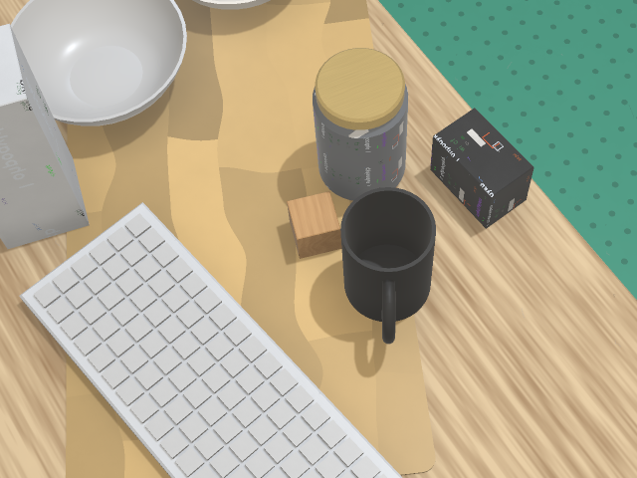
- Along the viewing direction, how far away is the surface at x=428, y=466? A rough figure will do. Answer in a sentence.
- The range from the camera to the surface at x=428, y=466 is 86 cm.
- Checking: how far is the jar at x=360, y=121 from my camera right now? A rough figure will do. Use a full sentence.
- The distance between the camera and the jar at x=360, y=121 comes out to 85 cm.
- What depth does the camera see the block at x=315, y=224 at? A rough figure will do. Answer in a sentence.
- The z-distance from the camera to the block at x=315, y=224 is 92 cm.
- Estimate the distance that separates the jar at x=360, y=121 and the mug at x=387, y=242. A rough figure will do. Answer in a sentence.
- The distance from the jar at x=360, y=121 to the mug at x=387, y=242 is 13 cm.
- Could you estimate how far the bowl at x=101, y=55 is from the camera? A rough figure will do. Answer in a sentence.
- The distance from the camera to the bowl at x=101, y=55 is 105 cm.
- Let me know the depth of the surface at x=252, y=110. A rough figure will do. Answer in a sentence.
- The distance from the camera to the surface at x=252, y=110 is 102 cm.
- Is the surface at x=248, y=203 or is the surface at x=542, y=167 the farther one from the camera? Answer in a sentence.
- Comparing the surface at x=248, y=203 with the surface at x=542, y=167, the object at greater depth is the surface at x=542, y=167.
